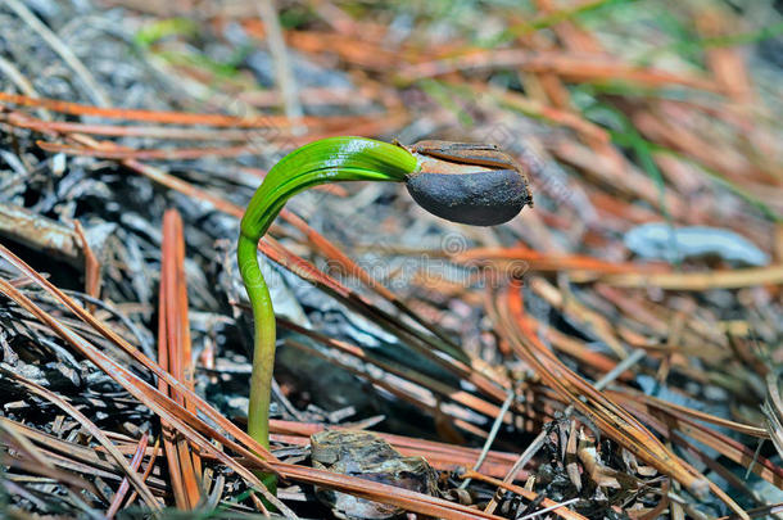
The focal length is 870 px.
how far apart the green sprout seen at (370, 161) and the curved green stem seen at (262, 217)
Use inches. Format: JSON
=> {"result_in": 0.5}
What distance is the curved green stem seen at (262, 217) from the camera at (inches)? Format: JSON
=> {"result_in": 3.6}
